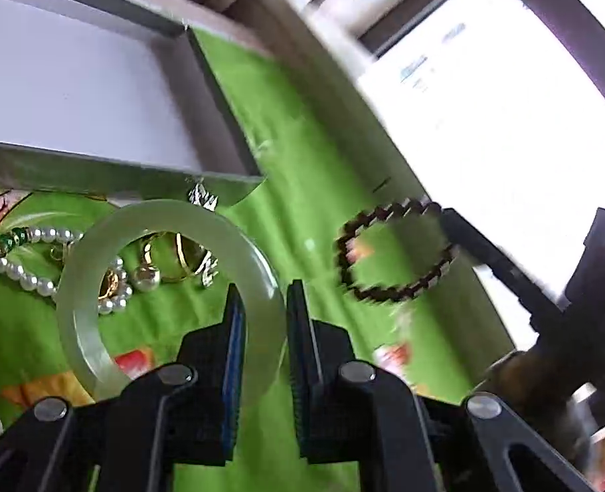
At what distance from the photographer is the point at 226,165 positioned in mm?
276

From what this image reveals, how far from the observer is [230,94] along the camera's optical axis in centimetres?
35.4

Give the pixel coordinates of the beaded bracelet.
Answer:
(395, 253)

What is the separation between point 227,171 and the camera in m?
0.275

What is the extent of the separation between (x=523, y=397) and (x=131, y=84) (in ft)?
1.066

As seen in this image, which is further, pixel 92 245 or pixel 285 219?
pixel 285 219

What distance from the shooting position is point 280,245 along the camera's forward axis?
28.4cm

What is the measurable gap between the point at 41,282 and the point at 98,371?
54 millimetres

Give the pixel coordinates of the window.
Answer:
[568, 130]

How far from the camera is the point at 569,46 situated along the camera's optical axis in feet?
2.400

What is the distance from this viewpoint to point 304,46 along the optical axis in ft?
1.797

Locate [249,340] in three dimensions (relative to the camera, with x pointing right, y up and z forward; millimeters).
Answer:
(-15, -28, 118)

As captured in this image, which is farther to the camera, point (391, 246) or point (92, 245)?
point (391, 246)

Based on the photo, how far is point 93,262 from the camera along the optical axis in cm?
11.4

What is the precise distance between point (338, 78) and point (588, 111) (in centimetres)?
70.5

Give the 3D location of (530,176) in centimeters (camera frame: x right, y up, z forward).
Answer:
(57.6, 15.5, 90.0)

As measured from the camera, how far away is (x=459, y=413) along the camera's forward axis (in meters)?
0.074

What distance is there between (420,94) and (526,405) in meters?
0.900

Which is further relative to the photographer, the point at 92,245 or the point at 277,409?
the point at 277,409
